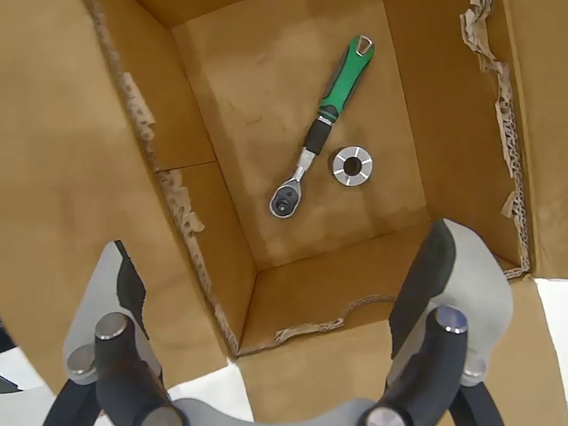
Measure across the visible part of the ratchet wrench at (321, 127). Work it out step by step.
Real size: about 20.8 cm
Endpoints: (277, 217), (366, 37)
Apparent size = sqrt((366 - 277)^2 + (217 - 37)^2) = 201 px
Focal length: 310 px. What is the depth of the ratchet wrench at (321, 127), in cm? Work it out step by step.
Distance from the camera = focal length * real size / apparent size = 310 * 20.8 / 201 = 32.1 cm
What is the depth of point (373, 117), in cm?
33.3
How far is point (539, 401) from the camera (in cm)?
20.7
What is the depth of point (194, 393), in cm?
41.8
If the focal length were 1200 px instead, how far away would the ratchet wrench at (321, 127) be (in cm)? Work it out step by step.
Distance from the camera = focal length * real size / apparent size = 1200 * 20.8 / 201 = 124.2 cm
